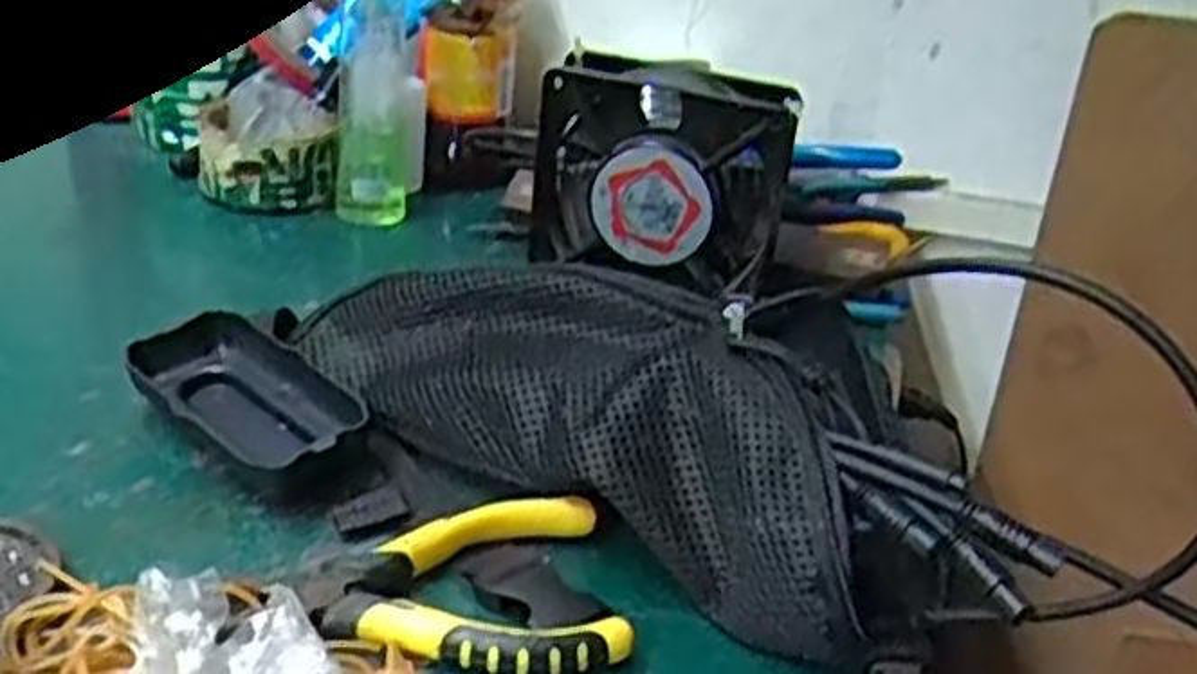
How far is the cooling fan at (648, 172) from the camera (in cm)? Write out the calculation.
Endpoints: (534, 153), (784, 199)
Physical size ≈ 12.4 cm
Apparent size = √((784 − 534)² + (199 − 153)²) = 254 px
Focal length ≈ 1210 px
Distance from the camera = focal length × physical size / apparent size = 1210 × 12.4 / 254 = 59.1 cm
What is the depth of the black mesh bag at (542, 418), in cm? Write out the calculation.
Endpoints: (304, 319), (857, 648)
Physical size ≈ 23.8 cm
Apparent size = √((857 − 304)² + (648 − 319)²) = 643 px
Distance from the camera = focal length × physical size / apparent size = 1210 × 23.8 / 643 = 44.8 cm
